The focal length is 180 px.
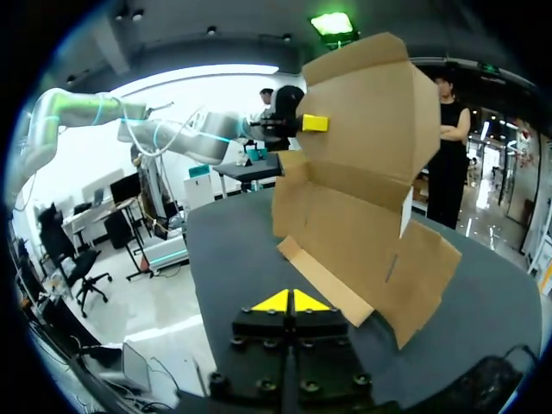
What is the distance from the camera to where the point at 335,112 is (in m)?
0.218

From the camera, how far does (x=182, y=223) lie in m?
1.645

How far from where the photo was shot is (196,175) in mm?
2520

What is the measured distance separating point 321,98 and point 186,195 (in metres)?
2.773

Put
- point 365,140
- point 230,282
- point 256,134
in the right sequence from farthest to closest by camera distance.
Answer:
point 256,134 > point 230,282 > point 365,140

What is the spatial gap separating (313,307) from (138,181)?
2026 mm

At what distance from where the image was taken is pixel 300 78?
2956 millimetres

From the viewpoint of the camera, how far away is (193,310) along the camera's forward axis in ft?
3.521

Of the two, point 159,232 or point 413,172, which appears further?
point 159,232

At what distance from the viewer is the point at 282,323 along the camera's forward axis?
0.077m

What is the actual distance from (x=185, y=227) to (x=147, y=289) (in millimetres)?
743

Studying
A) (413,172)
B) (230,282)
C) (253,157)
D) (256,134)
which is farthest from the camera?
(253,157)

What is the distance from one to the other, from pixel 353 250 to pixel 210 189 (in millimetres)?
2795

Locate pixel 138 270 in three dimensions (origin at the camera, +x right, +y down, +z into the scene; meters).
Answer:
(-1.542, 0.508, 1.334)

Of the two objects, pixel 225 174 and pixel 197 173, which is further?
pixel 197 173

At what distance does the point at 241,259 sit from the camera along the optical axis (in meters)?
0.383

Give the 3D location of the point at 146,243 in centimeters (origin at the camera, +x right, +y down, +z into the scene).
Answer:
(-137.3, 21.9, 134.2)

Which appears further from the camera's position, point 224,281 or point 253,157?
point 253,157

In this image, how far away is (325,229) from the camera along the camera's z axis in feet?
1.005

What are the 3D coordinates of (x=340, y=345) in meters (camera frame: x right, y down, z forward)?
(0.024, 0.057, 0.066)

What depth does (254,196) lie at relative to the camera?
79.1cm

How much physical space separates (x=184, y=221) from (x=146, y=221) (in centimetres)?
66.7

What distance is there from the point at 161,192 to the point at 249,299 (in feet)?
6.252
